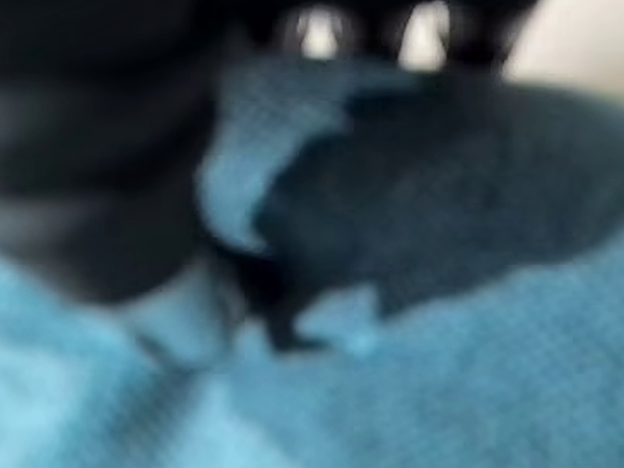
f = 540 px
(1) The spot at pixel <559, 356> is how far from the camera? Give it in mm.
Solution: 81 millimeters
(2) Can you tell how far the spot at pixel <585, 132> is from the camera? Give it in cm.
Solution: 8.1 centimeters
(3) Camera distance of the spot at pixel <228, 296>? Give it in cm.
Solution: 9.0 centimeters
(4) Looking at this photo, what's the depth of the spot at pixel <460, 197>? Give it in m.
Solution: 0.085 meters
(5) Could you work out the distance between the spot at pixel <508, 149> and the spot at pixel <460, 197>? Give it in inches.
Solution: 0.4 inches
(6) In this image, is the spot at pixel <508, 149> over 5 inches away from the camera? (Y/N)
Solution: N
